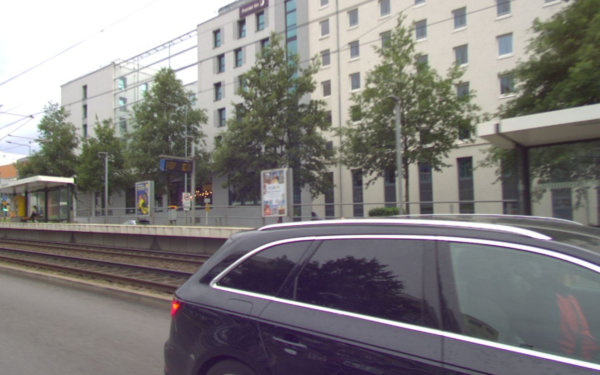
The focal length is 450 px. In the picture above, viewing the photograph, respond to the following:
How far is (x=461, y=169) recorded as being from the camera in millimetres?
33813

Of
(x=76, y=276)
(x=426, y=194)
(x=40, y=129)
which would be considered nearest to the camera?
(x=76, y=276)

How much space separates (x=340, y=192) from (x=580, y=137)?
27.1 metres

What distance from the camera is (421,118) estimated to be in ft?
93.3

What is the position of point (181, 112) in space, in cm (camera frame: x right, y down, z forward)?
(-1150, -702, 4306)

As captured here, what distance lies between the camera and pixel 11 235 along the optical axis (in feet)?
103

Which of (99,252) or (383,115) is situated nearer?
(99,252)

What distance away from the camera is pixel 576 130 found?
10867 millimetres

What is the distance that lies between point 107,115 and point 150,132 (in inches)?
955

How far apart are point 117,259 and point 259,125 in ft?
55.9

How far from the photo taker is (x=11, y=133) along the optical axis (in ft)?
79.8

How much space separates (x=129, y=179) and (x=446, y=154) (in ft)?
116

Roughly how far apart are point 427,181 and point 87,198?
52617 millimetres

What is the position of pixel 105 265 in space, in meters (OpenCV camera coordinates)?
(-6.02, 2.35, 13.47)

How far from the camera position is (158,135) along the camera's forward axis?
133 ft

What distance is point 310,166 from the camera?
113 feet

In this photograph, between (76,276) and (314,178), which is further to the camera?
(314,178)

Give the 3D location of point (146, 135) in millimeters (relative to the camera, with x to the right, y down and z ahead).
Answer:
(-13884, -4604, 40133)

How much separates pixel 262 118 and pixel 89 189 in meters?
33.9

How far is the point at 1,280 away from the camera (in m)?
9.42

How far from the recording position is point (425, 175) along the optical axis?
3533 cm

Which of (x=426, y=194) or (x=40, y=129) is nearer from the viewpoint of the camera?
(x=426, y=194)

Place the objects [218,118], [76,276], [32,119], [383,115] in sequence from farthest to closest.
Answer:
[218,118] → [383,115] → [32,119] → [76,276]
